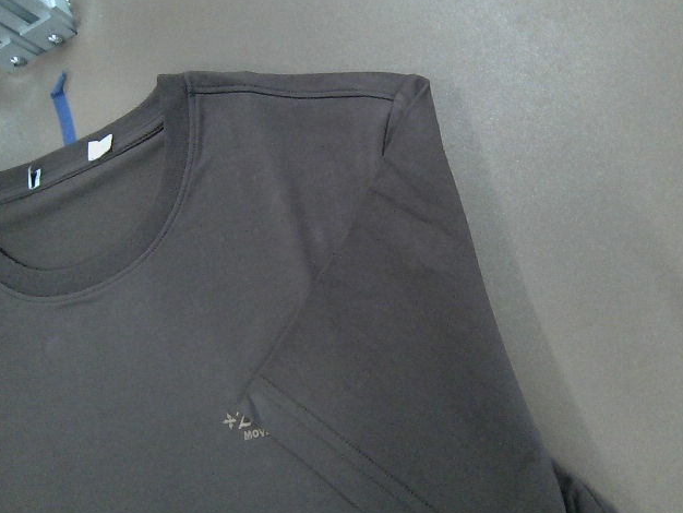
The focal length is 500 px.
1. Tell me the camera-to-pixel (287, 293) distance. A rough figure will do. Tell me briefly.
About 27 cm from the camera.
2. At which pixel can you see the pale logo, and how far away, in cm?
(246, 426), 27 cm
